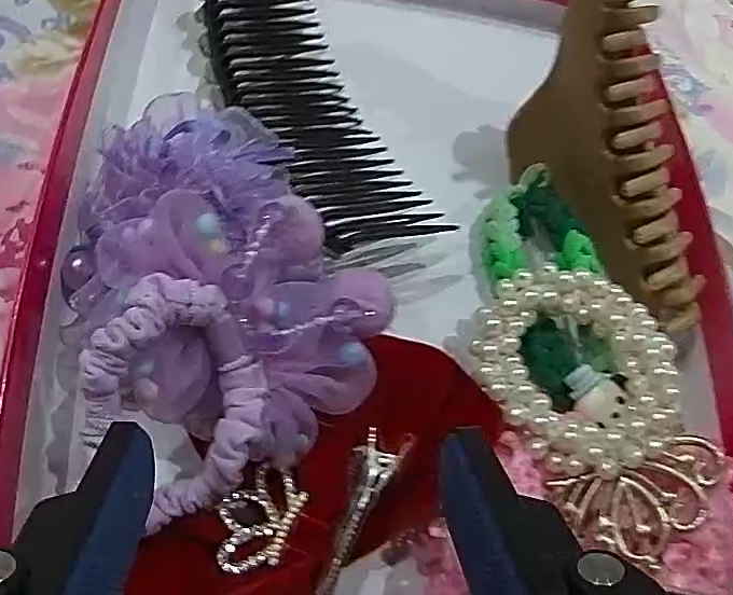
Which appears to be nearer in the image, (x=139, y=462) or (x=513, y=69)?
(x=139, y=462)

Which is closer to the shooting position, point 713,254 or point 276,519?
point 276,519

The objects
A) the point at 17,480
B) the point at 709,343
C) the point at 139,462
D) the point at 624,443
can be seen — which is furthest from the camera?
the point at 709,343

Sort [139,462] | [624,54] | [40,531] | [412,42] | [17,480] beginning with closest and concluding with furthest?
1. [40,531]
2. [139,462]
3. [17,480]
4. [624,54]
5. [412,42]

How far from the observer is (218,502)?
0.487 feet

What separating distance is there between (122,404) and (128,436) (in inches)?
1.22

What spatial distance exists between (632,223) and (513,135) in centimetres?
5.2

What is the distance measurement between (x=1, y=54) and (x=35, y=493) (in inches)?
6.06

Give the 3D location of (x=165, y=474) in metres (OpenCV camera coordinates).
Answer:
(-0.046, 0.042, 0.148)

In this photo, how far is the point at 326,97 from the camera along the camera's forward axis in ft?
0.724

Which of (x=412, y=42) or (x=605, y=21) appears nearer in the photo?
(x=605, y=21)

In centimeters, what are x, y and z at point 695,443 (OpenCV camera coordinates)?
(8.9, 3.9, 16.1)

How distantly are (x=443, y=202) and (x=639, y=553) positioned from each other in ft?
0.413

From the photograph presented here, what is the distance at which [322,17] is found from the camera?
24.0 centimetres

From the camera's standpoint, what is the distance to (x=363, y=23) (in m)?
0.244

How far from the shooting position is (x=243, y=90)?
0.681 ft

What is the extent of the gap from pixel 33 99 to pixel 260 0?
0.088 metres

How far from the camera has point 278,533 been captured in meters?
0.146

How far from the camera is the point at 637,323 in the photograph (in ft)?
0.573

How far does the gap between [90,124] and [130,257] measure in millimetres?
76

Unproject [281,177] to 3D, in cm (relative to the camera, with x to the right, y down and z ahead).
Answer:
(-2.2, -3.1, 16.9)

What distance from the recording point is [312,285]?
0.150m

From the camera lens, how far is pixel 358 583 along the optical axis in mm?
160
